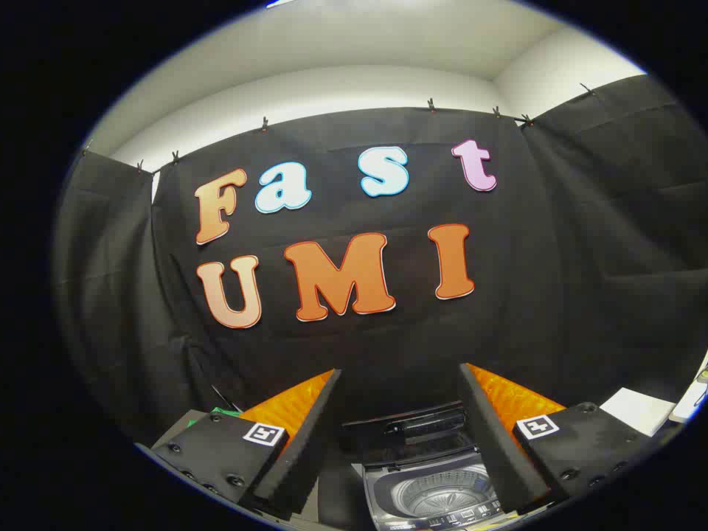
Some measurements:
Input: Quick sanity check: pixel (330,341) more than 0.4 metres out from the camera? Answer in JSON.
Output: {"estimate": true}
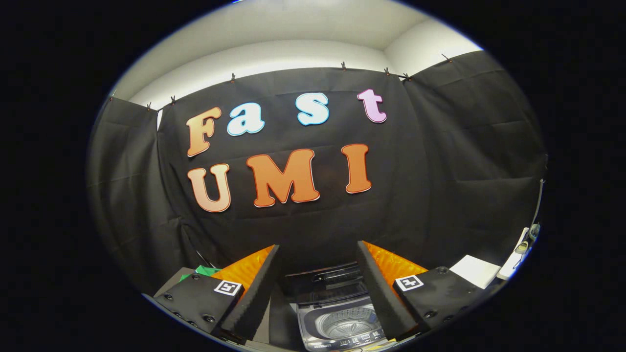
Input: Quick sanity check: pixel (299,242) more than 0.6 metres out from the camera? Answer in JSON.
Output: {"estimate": true}
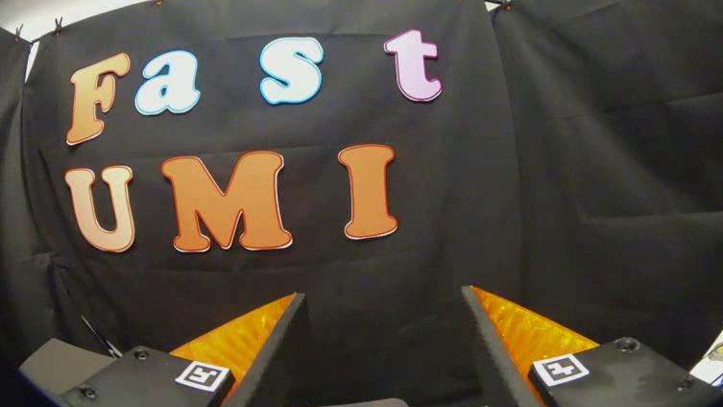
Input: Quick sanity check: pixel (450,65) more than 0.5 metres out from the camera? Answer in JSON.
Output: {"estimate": true}
